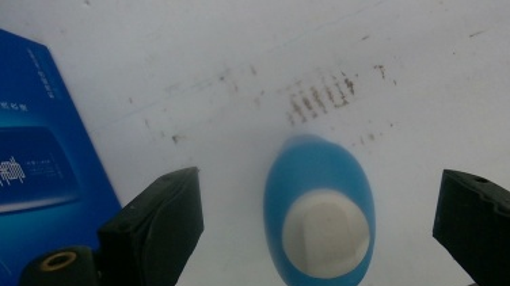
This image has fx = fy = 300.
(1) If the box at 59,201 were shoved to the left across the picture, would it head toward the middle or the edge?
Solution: the edge
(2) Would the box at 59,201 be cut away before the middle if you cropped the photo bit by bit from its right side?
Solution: no
